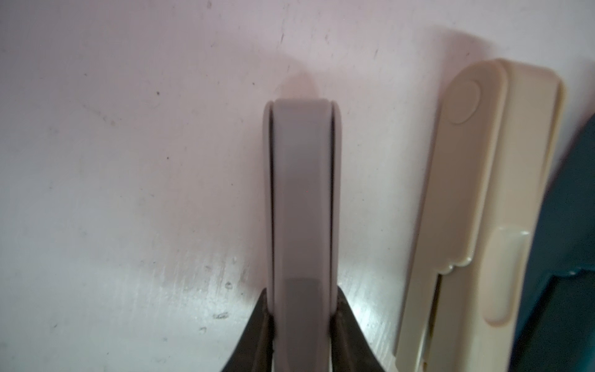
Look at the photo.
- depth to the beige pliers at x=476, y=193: 8 cm
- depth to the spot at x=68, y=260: 10 cm
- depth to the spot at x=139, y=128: 9 cm
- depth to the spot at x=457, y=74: 9 cm
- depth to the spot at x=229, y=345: 11 cm
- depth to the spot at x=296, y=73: 9 cm
